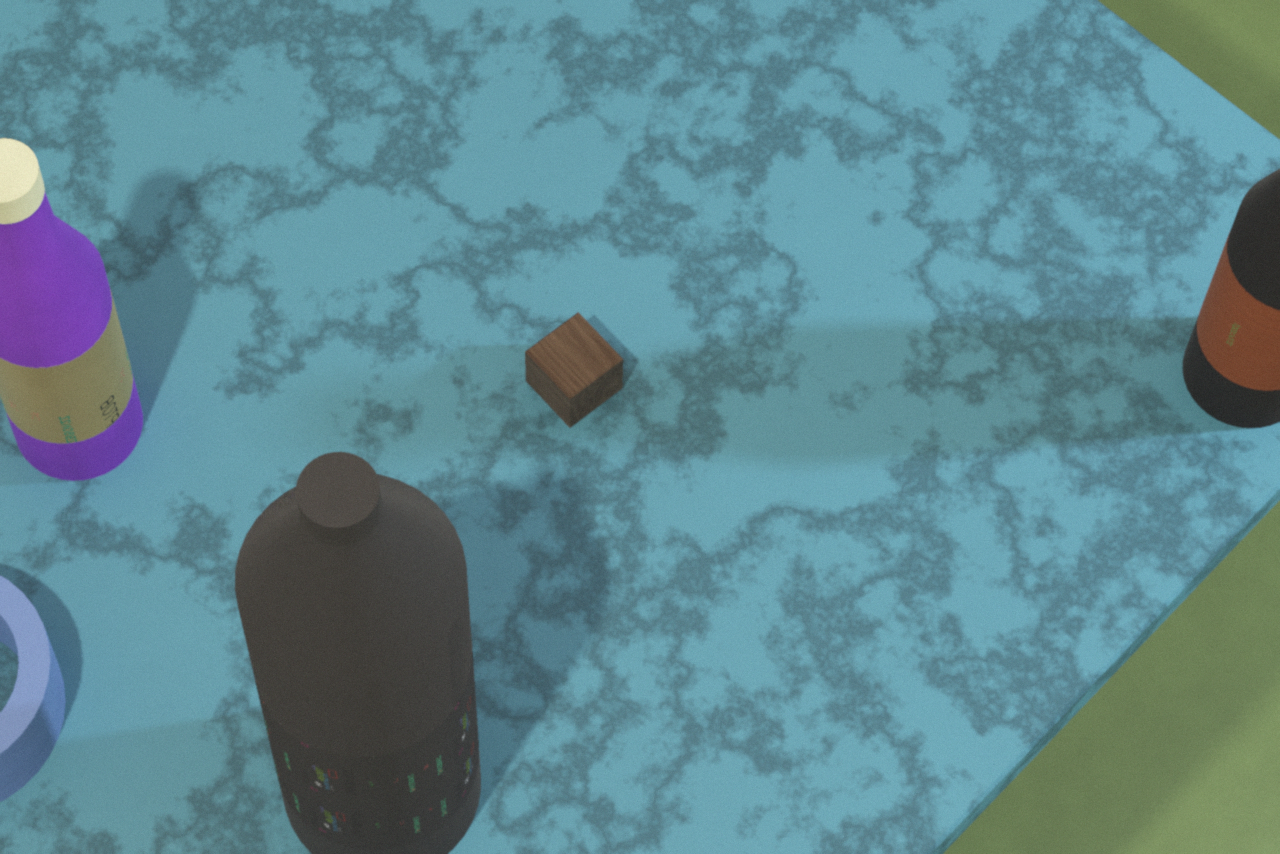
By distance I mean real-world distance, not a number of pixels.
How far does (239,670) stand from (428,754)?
0.610ft

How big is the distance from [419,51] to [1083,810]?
2.916 ft

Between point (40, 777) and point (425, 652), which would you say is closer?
point (425, 652)

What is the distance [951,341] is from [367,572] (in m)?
0.447

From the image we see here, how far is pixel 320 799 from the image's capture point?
1.331 meters

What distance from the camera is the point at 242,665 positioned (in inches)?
57.26

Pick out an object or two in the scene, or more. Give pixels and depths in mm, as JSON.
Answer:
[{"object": "bottle", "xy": [363, 661], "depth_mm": 1197}]

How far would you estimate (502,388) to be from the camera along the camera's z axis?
1518 mm

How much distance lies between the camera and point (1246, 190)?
157.4 cm

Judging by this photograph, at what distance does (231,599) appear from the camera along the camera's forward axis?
4.817 ft

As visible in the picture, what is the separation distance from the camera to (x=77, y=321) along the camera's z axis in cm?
137.1

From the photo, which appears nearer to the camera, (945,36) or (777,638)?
(777,638)

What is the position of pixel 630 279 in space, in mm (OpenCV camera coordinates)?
(-5, -71, 1545)

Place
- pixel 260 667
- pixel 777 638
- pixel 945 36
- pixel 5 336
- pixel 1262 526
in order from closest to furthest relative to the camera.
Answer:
1. pixel 260 667
2. pixel 5 336
3. pixel 777 638
4. pixel 945 36
5. pixel 1262 526

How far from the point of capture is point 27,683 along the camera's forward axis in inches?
55.00

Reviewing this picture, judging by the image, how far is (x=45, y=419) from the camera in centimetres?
143.5

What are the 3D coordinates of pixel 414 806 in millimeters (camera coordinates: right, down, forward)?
(-94, 158, 1338)
